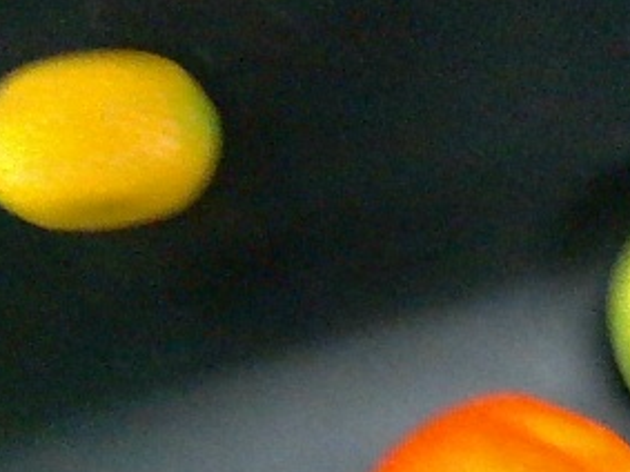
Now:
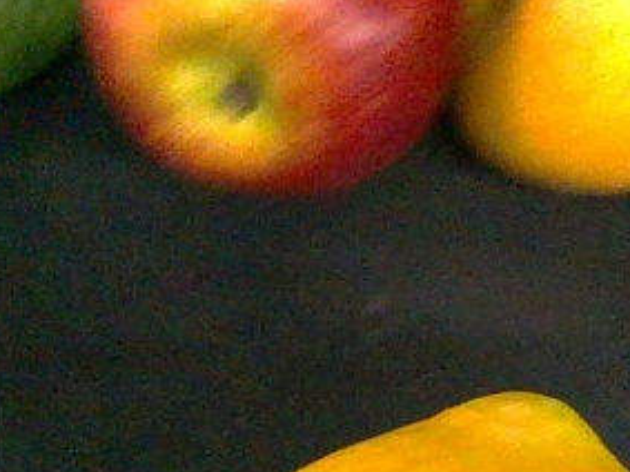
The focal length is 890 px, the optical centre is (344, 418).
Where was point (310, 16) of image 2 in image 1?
out of view
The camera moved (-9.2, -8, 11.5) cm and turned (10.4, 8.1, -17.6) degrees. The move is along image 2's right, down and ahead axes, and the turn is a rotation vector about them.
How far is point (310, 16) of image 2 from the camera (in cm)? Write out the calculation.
In image 1: out of view, so can't triangulate
Estimated depth ≈ 15.8 cm
